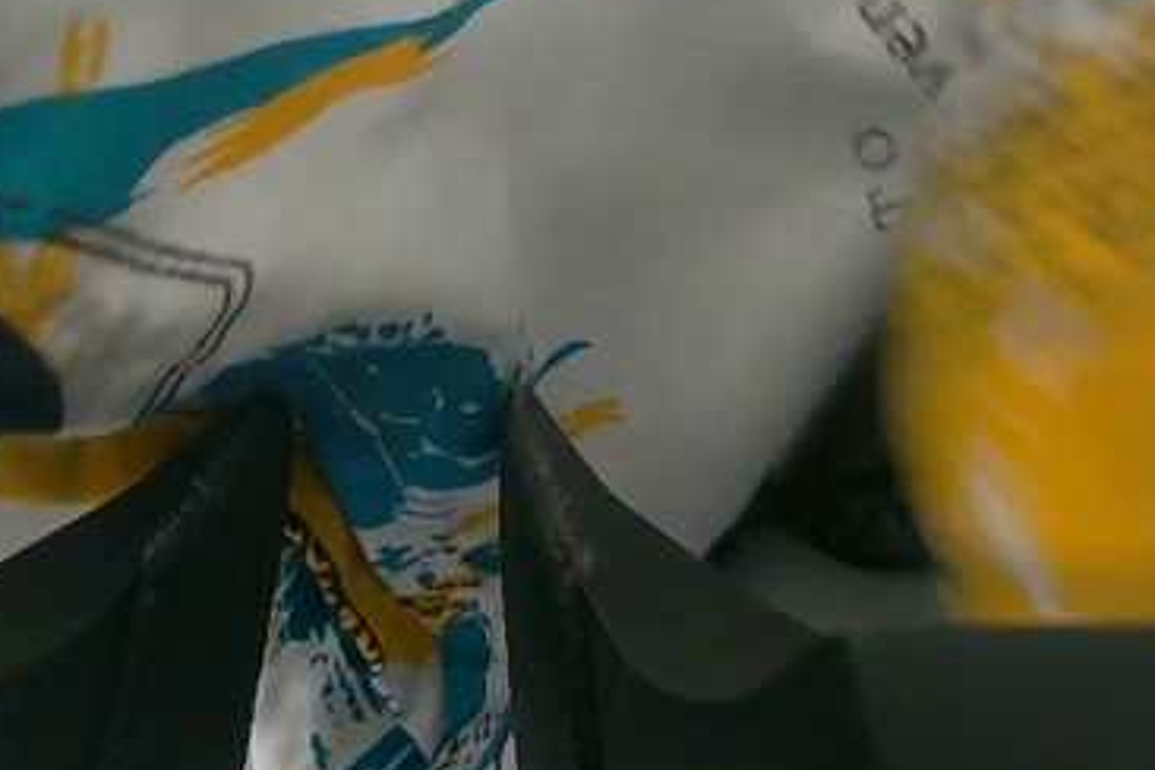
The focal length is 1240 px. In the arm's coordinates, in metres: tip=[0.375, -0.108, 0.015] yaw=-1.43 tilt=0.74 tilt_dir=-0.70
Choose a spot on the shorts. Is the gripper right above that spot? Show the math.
Shorts: pixel (373, 134)
Spot straight below the gripper: (381, 408)
Offset right in the picture ≈ -0.002 m
Offset up in the picture ≈ 0.036 m
Picture right, in the arm's axes = (cos(yaw), sin(yaw)) = (cos(-1.43), sin(-1.43)) = (0.140, -0.990)
Picture up, in the arm's axes = (-sin(yaw), cos(yaw)) = (0.990, 0.140)
Move = offset right · picture right + offset up · picture up = -0.002 · (0.140, -0.990) + 0.036 · (0.990, 0.140) = (0.035, 0.007) m
Target = tip + move = (0.375, -0.108) + (0.035, 0.007) = (0.410, -0.101) m
Distance to move = √(0.035² + 0.007²) = 0.036 m
Lined up (within 0.02 m)? 0.036 ≥ 0.02, so no
